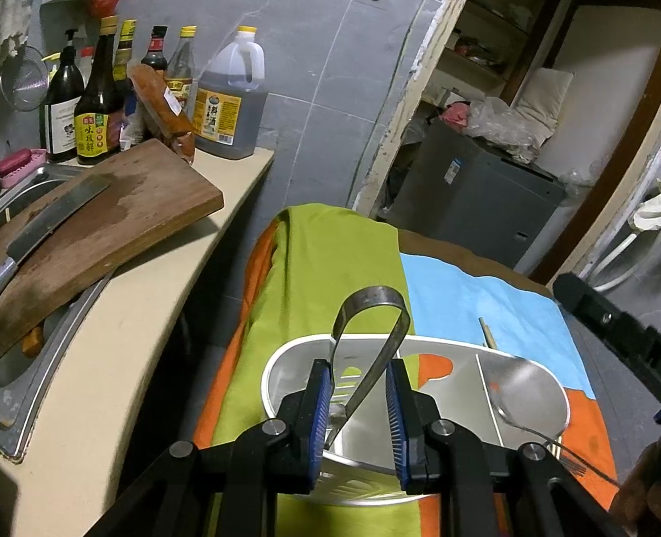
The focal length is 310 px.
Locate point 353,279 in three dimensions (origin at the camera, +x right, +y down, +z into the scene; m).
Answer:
(0.026, 0.012, 0.344)

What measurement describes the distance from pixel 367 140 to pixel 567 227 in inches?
29.60

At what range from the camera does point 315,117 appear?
563 millimetres

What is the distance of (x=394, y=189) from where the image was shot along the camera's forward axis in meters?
1.618

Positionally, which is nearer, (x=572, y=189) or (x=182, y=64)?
(x=182, y=64)

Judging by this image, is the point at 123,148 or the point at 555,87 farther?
the point at 555,87

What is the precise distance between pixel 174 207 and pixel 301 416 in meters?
0.285

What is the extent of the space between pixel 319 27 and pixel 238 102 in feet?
0.696

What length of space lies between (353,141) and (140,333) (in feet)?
1.732

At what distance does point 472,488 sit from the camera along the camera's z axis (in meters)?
0.050

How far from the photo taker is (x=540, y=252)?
108.8 cm

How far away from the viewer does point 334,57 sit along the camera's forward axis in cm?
48.3

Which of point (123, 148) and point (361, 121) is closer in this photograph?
point (123, 148)

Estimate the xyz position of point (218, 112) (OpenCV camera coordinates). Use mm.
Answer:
(-202, -277, 469)

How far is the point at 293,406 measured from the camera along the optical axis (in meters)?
0.089

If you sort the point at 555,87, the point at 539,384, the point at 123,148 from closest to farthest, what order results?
the point at 539,384
the point at 123,148
the point at 555,87

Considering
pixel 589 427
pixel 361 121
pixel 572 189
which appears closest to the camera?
pixel 589 427

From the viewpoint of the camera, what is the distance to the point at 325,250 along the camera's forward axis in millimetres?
374

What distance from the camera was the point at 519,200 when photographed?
1008 millimetres

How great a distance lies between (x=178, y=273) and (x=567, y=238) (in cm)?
106.8

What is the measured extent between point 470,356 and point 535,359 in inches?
10.57

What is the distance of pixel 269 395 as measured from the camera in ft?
0.366

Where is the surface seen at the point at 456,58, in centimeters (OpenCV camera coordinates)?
(71.9, -129.0, 142.4)
